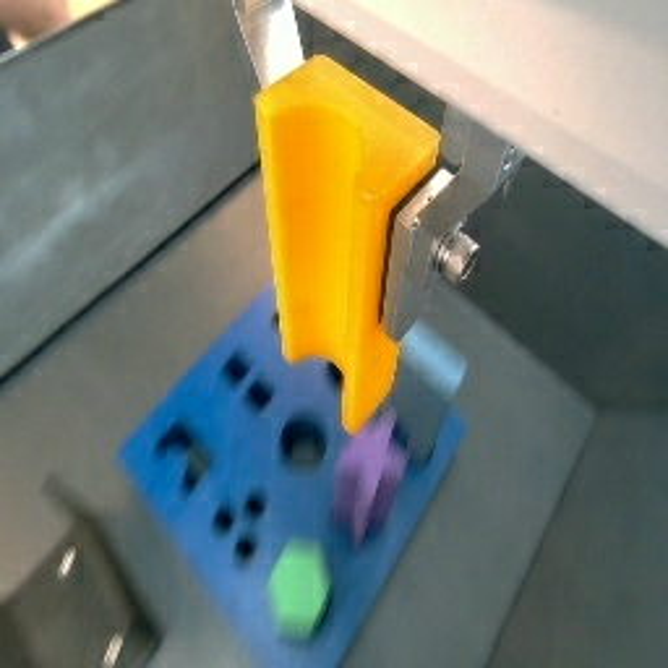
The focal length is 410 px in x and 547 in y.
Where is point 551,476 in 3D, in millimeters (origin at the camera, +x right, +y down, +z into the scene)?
(227, 108, 407)

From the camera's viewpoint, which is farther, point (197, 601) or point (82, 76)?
point (82, 76)

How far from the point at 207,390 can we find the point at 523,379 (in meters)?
0.34

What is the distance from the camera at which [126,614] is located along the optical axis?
0.29 m

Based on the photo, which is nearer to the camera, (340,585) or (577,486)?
(340,585)

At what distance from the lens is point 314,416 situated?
37.9cm

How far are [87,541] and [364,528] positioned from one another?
0.727 feet

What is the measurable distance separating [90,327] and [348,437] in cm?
32.8

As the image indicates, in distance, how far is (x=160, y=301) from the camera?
19.48 inches

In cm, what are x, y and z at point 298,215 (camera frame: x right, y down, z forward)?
(-0.9, -3.1, 14.0)

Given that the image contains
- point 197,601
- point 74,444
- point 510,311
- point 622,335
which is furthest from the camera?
point 510,311

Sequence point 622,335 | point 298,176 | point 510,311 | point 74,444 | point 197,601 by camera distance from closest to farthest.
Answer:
point 298,176, point 197,601, point 622,335, point 74,444, point 510,311

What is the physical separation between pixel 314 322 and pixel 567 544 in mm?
322

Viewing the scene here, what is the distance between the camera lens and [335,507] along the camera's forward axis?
1.037 feet

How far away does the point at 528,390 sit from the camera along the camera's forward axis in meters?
0.45

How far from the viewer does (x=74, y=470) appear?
0.41 m

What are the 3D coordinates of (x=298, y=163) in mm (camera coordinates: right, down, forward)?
(-9, -41, 129)

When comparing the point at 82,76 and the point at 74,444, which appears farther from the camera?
the point at 82,76

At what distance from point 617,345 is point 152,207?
53.5 centimetres

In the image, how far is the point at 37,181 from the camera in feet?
1.50

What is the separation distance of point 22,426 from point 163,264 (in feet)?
0.66

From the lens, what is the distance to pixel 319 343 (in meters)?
0.18

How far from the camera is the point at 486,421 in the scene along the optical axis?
0.43 metres
